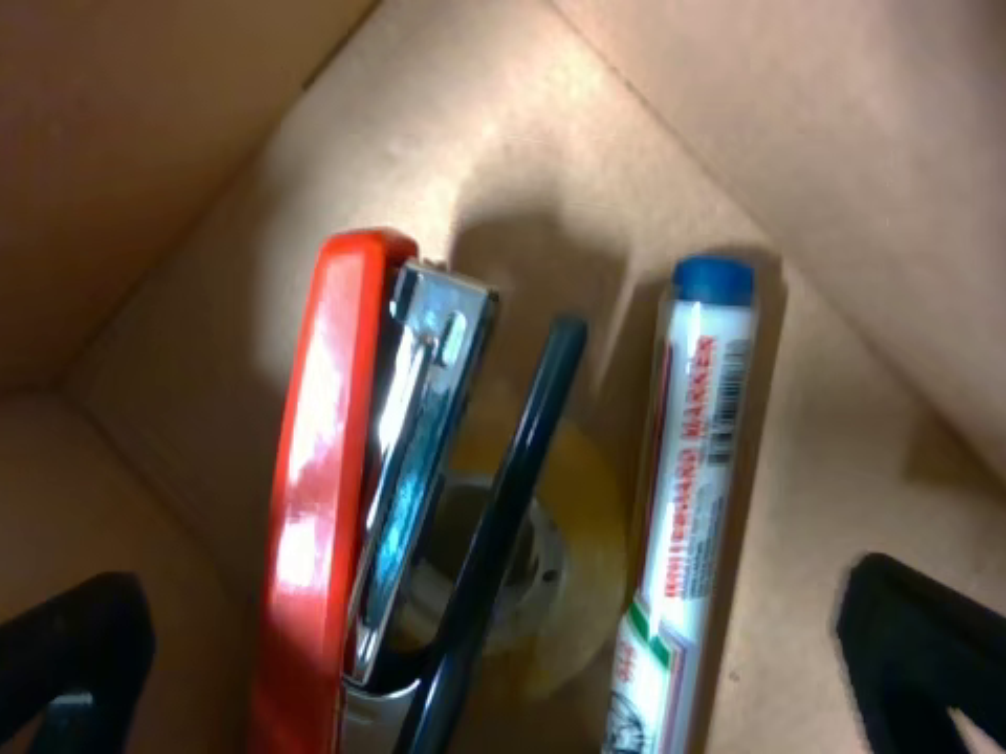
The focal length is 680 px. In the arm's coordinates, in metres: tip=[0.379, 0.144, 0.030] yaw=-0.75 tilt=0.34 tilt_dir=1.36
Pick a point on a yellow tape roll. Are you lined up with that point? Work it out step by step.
Yellow tape roll: at (545, 650)
Spot straight below the gripper: (480, 609)
Offset right in the picture ≈ 0.008 m
Offset up in the picture ≈ -0.020 m
Picture right, in the arm's axes = (cos(yaw), sin(yaw)) = (cos(-0.75), sin(-0.75)) = (0.732, -0.682)
Picture up, in the arm's axes = (-sin(yaw), cos(yaw)) = (0.682, 0.732)
Move = offset right * picture right + offset up * picture up = 0.008 * (0.732, -0.682) + (-0.020) * (0.682, 0.732) = (-0.008, -0.020) m
Target = tip + move = (0.379, 0.144) + (-0.008, -0.020) = (0.371, 0.124) m
Distance to move = sqrt((-0.008)^2 + (-0.020)^2) = 0.022 m
Lined up (within 0.02 m)? 0.022 >= 0.02, so no
